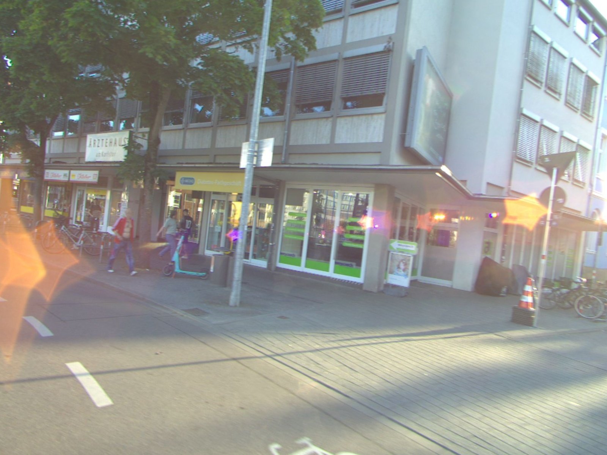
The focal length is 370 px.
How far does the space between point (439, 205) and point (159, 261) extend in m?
10.3

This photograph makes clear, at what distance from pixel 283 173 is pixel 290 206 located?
7.48ft

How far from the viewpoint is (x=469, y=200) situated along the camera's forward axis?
12344 mm

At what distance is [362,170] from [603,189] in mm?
17806

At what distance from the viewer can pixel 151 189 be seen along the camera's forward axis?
993 cm

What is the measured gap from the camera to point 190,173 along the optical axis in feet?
43.1

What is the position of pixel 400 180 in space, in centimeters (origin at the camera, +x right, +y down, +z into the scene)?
(254, -118, 1000)

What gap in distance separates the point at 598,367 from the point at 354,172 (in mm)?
5963

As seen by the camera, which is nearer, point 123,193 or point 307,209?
point 307,209

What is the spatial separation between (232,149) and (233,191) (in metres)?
2.96

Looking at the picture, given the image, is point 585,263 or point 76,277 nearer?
point 76,277

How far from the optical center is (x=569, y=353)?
23.4 feet

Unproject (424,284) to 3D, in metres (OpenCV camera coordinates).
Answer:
(4.46, 2.04, 14.04)

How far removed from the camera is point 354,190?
1151cm

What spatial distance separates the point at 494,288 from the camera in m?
13.3

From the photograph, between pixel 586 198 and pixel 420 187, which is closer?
pixel 420 187

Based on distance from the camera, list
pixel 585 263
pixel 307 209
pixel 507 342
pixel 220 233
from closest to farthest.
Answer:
pixel 507 342, pixel 307 209, pixel 220 233, pixel 585 263

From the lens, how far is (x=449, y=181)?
31.4 ft

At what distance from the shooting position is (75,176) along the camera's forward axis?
17507 mm

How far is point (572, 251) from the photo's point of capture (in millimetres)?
18492

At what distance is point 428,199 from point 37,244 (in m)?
13.8

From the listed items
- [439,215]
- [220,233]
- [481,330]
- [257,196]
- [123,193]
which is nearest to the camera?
[481,330]

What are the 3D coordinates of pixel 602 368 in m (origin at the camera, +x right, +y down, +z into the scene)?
(4.92, 2.24, 6.34)
